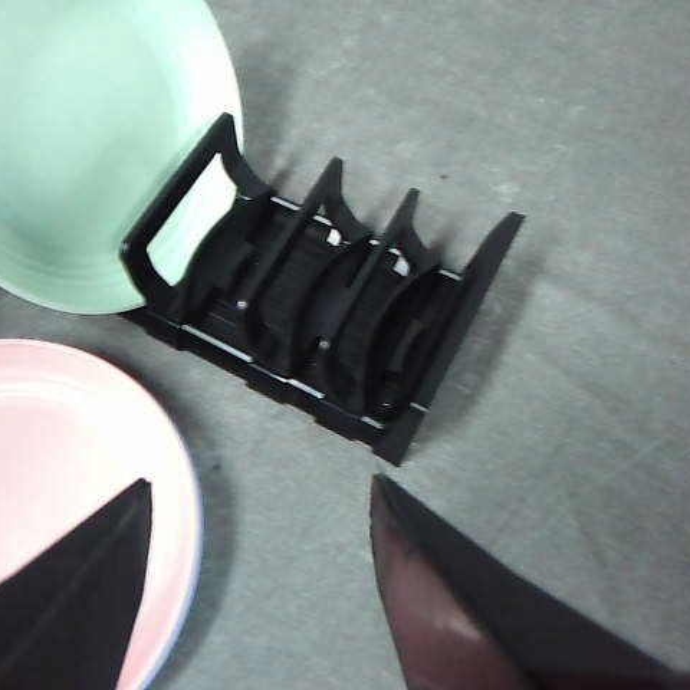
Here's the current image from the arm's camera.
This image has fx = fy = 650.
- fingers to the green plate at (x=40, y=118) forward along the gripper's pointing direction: 24.8 cm
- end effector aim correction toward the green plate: left by 11.2 cm, up by 5.9 cm
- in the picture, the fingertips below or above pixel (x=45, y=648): above
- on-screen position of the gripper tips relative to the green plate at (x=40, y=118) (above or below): below
